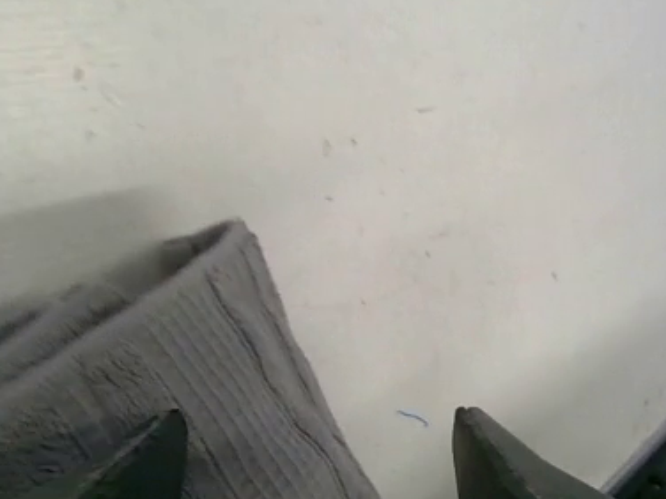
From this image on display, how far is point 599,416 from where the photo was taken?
0.449 meters

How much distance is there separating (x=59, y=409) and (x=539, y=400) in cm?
31.0

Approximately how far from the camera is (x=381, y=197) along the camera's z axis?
0.306 m

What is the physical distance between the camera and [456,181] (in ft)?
1.110

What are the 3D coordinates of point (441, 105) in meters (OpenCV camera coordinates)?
(0.051, -0.067, 0.329)

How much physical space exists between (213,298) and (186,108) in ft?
0.310

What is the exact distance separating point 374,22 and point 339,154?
60 millimetres

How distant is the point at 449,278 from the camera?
0.338 meters

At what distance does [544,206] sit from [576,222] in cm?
3.7

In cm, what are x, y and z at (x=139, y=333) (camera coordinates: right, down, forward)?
(-4.5, 2.0, 16.2)

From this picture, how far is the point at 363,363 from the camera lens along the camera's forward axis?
0.302 m

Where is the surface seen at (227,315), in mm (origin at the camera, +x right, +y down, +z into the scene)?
(-26, 17, 173)

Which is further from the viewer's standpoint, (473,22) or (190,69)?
(473,22)

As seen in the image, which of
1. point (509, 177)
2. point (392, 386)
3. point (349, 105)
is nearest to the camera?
point (349, 105)

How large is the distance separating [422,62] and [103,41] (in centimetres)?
14.9

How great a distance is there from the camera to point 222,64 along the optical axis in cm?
25.1

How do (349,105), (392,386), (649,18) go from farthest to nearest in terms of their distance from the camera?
(649,18) > (392,386) > (349,105)

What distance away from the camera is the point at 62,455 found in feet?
0.503

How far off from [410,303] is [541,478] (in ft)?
0.731

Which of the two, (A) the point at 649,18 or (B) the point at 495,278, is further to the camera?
(A) the point at 649,18

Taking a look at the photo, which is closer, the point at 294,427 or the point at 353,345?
the point at 294,427

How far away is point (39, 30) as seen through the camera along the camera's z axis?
0.210 meters

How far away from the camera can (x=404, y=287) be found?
1.039ft
